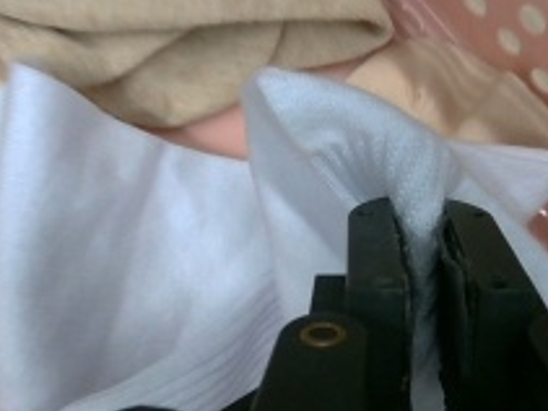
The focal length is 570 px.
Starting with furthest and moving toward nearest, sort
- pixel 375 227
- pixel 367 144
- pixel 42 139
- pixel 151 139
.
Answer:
pixel 151 139 → pixel 42 139 → pixel 367 144 → pixel 375 227

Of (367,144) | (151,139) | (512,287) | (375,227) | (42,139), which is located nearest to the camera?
(512,287)

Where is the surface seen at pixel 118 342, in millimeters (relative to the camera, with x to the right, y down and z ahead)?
(-40, 36, 155)

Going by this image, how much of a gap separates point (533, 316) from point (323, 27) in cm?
11.6

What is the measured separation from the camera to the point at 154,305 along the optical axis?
0.163m

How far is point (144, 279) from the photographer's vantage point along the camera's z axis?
16.1 centimetres

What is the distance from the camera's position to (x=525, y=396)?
0.068 metres

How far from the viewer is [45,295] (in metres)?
0.138

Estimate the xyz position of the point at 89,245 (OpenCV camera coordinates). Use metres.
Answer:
(-0.044, 0.010, 0.147)

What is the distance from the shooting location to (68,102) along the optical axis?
13.8 cm

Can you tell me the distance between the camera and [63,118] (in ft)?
0.450

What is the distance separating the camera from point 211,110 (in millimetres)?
172

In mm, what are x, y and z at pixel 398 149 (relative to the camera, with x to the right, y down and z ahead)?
(25, -11, 110)

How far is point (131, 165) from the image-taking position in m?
0.154

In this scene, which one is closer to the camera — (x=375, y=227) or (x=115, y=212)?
(x=375, y=227)

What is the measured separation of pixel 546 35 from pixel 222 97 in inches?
3.63

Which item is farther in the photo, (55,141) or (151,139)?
(151,139)

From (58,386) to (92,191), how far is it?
46mm

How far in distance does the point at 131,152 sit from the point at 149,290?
3.8 centimetres

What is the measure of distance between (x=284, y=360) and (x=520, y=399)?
0.106ft

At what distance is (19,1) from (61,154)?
50 millimetres

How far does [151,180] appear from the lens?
0.160 meters
